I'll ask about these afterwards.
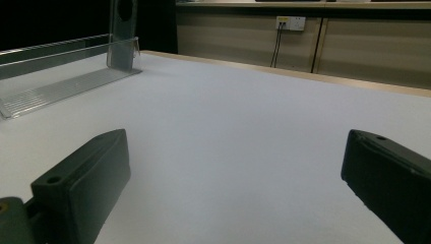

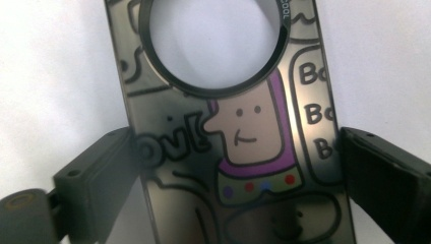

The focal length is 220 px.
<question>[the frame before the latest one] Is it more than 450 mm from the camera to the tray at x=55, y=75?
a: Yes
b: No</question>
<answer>b: No</answer>
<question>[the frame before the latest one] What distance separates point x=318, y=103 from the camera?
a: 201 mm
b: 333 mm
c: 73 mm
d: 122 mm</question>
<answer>b: 333 mm</answer>
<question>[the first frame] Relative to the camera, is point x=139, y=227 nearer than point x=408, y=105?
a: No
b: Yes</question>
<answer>b: Yes</answer>
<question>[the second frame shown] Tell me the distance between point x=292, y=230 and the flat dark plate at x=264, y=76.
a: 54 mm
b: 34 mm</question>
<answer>a: 54 mm</answer>
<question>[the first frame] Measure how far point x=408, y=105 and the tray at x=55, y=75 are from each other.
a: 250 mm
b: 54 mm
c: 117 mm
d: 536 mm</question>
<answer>d: 536 mm</answer>
